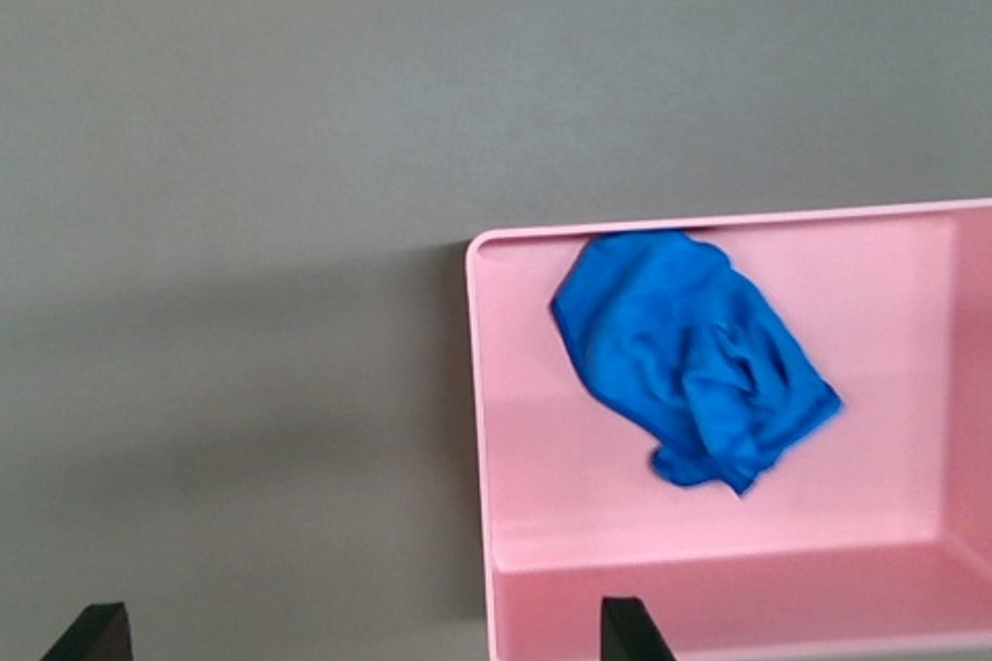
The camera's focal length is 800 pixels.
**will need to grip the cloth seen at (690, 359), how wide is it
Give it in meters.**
0.109

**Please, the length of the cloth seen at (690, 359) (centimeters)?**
17.3

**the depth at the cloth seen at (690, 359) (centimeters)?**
46.2

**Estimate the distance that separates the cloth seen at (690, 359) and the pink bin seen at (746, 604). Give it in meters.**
0.152

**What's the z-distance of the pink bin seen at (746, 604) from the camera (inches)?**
18.6

